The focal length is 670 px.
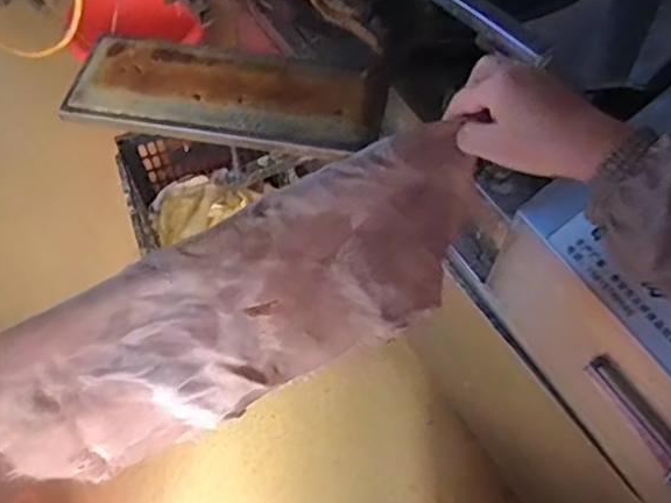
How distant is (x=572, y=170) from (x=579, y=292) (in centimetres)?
36.7

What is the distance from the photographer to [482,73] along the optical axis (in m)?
0.495

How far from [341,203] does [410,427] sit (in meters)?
1.012

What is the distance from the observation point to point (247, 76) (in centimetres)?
90.3

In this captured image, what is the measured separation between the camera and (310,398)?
1.441 meters

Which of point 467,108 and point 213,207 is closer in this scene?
point 467,108

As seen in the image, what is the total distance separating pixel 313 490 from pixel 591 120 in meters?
1.109

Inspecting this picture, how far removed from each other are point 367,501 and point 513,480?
0.955 ft

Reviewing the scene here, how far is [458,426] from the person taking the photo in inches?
53.30

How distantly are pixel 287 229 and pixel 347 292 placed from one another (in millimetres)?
149

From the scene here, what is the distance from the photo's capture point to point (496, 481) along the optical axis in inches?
51.39

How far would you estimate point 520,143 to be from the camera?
45.0cm

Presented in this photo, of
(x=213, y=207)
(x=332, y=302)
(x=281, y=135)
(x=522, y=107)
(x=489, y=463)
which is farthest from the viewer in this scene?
(x=213, y=207)

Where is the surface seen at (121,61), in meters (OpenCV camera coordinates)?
(-0.304, -0.271, 0.926)

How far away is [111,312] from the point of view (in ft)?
1.374

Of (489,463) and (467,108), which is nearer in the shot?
(467,108)

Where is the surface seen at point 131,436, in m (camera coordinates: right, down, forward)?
(-0.173, 0.156, 0.561)

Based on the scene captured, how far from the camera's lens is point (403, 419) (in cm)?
139.8

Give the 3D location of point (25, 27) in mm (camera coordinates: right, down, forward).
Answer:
(-1014, -732, 2111)

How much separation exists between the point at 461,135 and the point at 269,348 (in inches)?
10.01

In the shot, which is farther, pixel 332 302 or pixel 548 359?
pixel 548 359

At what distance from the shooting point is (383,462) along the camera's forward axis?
1.367 metres

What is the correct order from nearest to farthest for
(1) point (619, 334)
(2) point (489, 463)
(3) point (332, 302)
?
(3) point (332, 302), (1) point (619, 334), (2) point (489, 463)
